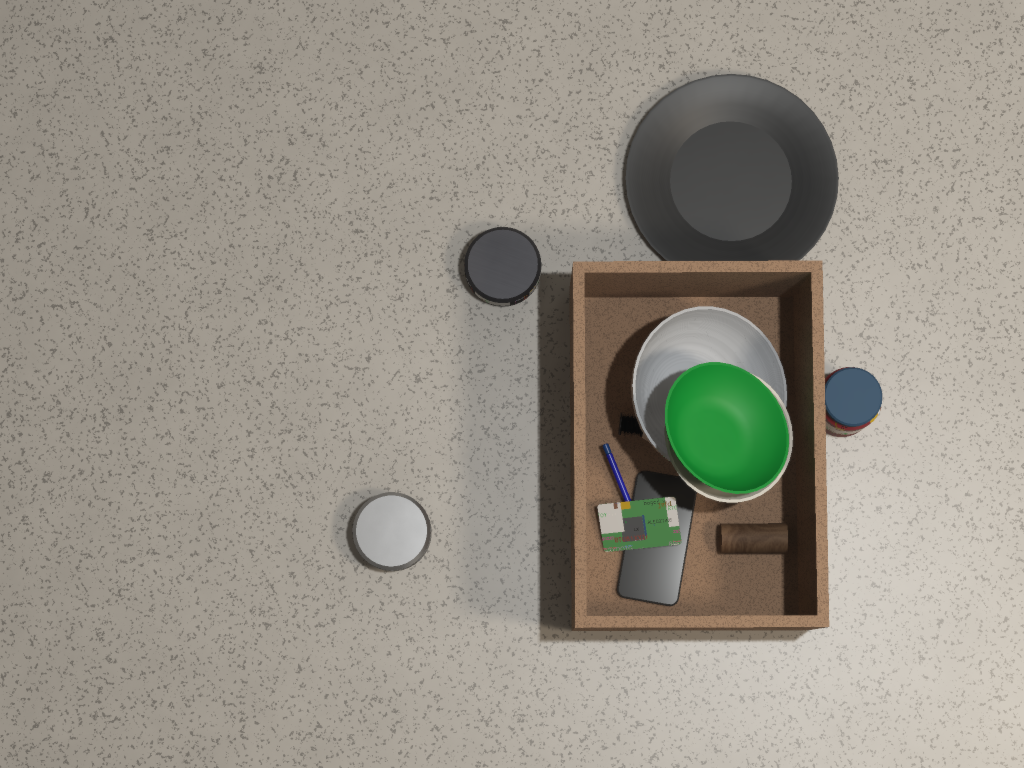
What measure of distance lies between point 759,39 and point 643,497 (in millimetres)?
535

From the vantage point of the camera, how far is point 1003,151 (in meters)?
2.71

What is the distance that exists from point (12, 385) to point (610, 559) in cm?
68.8

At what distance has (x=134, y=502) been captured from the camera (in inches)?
104.81

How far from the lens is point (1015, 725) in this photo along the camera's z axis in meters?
2.63

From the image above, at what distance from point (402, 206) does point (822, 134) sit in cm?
47.4

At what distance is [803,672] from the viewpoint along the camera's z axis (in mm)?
2638

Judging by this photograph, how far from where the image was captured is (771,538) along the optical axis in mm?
2620

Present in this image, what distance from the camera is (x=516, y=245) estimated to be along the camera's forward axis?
8.728ft

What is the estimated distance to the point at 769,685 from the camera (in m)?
2.64

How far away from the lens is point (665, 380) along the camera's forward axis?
2609mm

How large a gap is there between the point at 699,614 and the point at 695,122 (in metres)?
0.55

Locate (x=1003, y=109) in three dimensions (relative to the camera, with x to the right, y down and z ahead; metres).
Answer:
(0.551, -0.308, 2.713)

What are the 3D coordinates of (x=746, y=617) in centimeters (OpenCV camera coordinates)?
(24.0, 23.9, 247.6)
